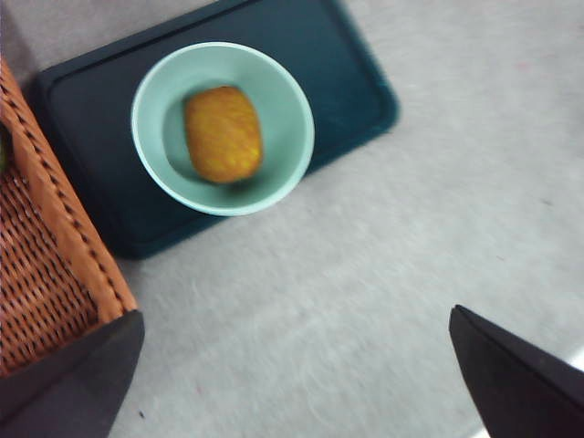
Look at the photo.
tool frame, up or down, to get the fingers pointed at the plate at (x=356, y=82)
In the gripper frame, the vertical direction toward the plate at (x=356, y=82) is up.
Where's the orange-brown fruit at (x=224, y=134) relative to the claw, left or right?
I'd say left.
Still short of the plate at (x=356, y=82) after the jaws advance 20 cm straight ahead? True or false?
true
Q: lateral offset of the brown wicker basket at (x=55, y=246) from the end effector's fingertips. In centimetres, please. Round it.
For the brown wicker basket at (x=55, y=246): 18 cm left.
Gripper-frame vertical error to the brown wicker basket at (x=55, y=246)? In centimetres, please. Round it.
The gripper's vertical error to the brown wicker basket at (x=55, y=246), expressed in its own frame, is 5 cm down.
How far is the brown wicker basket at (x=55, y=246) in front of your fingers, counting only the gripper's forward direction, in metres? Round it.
Close to 0.17 m.
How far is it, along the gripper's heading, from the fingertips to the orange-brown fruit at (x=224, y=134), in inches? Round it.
I'd say 8 in.
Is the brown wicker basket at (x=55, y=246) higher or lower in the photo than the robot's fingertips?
The brown wicker basket at (x=55, y=246) is higher in the photo.
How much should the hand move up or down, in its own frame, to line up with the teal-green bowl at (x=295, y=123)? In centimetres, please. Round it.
The TCP, moving up or down in the end effector's frame to center on the teal-green bowl at (x=295, y=123), needs to go 3 cm up.
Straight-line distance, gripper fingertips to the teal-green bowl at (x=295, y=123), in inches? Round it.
It's 8 in.
